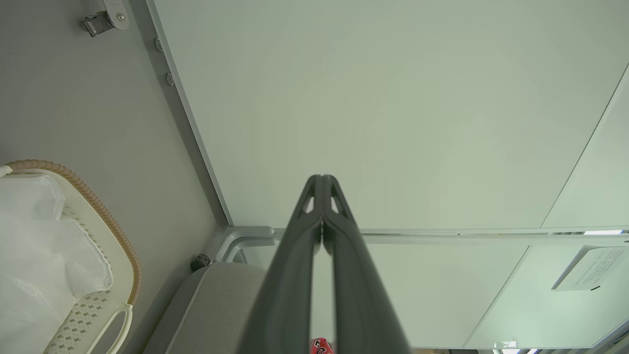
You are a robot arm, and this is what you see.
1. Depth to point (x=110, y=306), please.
I'd estimate 40.3 centimeters.
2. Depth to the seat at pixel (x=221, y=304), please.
I'd estimate 63.1 centimeters.
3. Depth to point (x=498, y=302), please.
I'd estimate 100.9 centimeters.
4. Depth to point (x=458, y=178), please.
I'd estimate 73.6 centimeters.
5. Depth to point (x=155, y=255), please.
I'd estimate 63.4 centimeters.
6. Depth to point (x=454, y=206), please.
I'd estimate 79.8 centimeters.
